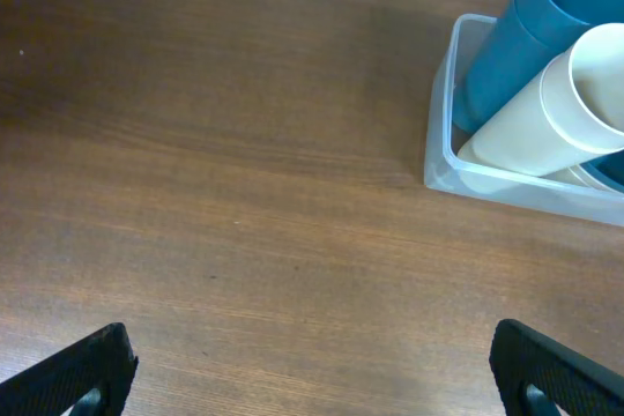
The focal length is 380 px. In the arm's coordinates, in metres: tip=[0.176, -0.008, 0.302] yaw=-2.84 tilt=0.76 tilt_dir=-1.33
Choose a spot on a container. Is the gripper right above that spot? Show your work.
Container: pixel (452, 175)
Going straight down, the gripper lands at: (295, 329)
Error right in the image: about 0.158 m
Error up in the image: about 0.156 m
Image right, in the arm's axes = (cos(yaw), sin(yaw)) = (cos(-2.84), sin(-2.84)) = (-0.955, -0.297)
Image up, in the arm's axes = (-sin(yaw), cos(yaw)) = (0.297, -0.955)
Move = error right * image right + error up * image up = 0.158 * (-0.955, -0.297) + 0.156 * (0.297, -0.955) = (-0.105, -0.196) m
Target = tip + move = (0.176, -0.008) + (-0.105, -0.196) = (0.071, -0.204) m
Distance to move = sqrt((-0.105)^2 + (-0.196)^2) = 0.222 m
Lined up (within 0.02 m)? 0.222 >= 0.02, so no
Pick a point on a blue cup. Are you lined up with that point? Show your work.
Blue cup: pixel (540, 27)
Going straight down, the gripper lands at: (295, 329)
Error right in the image: about 0.189 m
Error up in the image: about 0.236 m
Image right, in the arm's axes = (cos(yaw), sin(yaw)) = (cos(-2.84), sin(-2.84)) = (-0.955, -0.297)
Image up, in the arm's axes = (-sin(yaw), cos(yaw)) = (0.297, -0.955)
Move = error right * image right + error up * image up = 0.189 * (-0.955, -0.297) + 0.236 * (0.297, -0.955) = (-0.110, -0.282) m
Target = tip + move = (0.176, -0.008) + (-0.110, -0.282) = (0.066, -0.290) m
Distance to move = sqrt((-0.110)^2 + (-0.282)^2) = 0.303 m
Lined up (within 0.02 m)? 0.303 >= 0.02, so no
